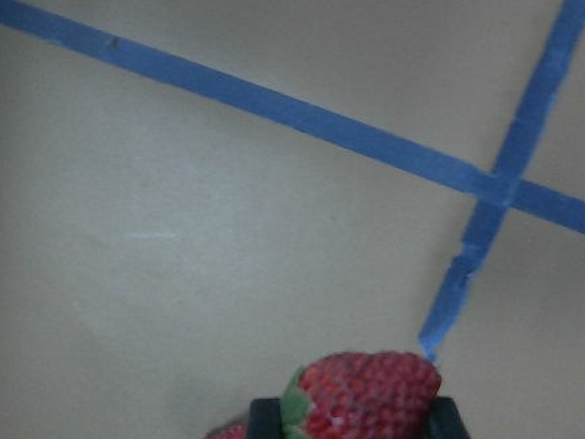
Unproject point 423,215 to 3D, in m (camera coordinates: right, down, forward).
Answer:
(0.043, -0.001, 0.205)

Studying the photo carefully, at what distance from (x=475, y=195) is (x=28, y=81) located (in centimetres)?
16.1

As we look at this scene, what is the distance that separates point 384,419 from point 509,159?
0.098 m

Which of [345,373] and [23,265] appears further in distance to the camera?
[23,265]

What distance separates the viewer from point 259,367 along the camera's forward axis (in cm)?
23.5

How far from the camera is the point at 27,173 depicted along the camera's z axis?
235mm

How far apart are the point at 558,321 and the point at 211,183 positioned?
0.126 m

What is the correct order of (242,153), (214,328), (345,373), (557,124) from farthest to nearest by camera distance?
(214,328), (242,153), (557,124), (345,373)

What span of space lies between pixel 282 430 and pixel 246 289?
0.088 m

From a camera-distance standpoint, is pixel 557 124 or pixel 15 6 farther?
pixel 15 6

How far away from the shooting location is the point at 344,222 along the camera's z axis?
212 millimetres

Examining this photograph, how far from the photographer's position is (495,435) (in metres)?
0.221

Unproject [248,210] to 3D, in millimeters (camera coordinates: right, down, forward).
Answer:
(-15, -3, 218)

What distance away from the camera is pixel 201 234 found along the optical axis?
225mm

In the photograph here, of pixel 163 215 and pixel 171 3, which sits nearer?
pixel 171 3

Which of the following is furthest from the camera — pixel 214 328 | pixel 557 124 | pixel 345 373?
pixel 214 328

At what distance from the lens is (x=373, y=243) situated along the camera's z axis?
0.694ft

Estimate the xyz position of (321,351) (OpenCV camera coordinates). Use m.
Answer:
(0.011, 0.048, 0.228)

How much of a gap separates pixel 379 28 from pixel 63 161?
123 millimetres

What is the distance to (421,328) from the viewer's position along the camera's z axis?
0.216 meters

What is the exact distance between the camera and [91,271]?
0.790ft

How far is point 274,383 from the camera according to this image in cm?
23.6

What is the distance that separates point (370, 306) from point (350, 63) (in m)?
0.083
